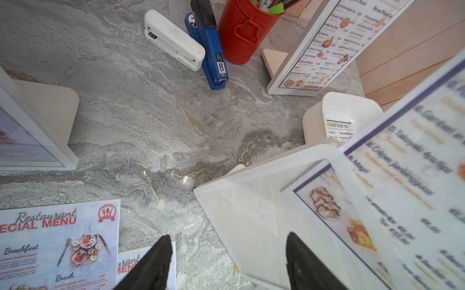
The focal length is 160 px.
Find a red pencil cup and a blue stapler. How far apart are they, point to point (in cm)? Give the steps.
Red pencil cup: pixel (246, 24), depth ~ 26.4 cm
Blue stapler: pixel (201, 23), depth ~ 28.0 cm
Offset in the image plane ~ 7.7 cm
Depth offset = 28.0 - 26.4 = 1.6 cm
Straight-line distance = sqrt(offset in the image plane**2 + depth offset**2) = sqrt(7.7**2 + 1.6**2) = 7.9 cm
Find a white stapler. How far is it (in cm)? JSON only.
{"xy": [162, 32], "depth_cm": 25.9}
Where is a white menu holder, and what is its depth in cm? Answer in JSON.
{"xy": [42, 104], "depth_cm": 20.9}
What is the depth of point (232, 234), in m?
0.226
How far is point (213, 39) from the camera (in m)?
0.281
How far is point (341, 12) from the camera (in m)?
0.244
